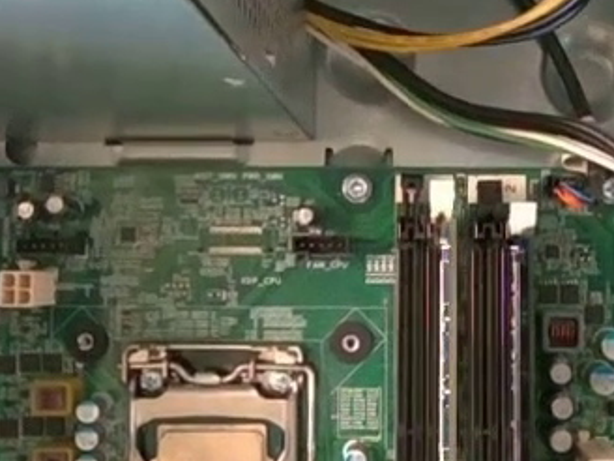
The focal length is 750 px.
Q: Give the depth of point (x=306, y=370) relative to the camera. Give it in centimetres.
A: 20.9 centimetres
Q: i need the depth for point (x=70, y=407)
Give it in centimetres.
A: 21.3 centimetres
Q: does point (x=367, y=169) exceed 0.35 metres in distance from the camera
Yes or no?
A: no
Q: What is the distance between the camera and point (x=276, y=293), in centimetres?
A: 21.4 centimetres
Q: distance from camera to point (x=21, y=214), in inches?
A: 8.4 inches
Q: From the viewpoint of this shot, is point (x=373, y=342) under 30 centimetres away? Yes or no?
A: yes
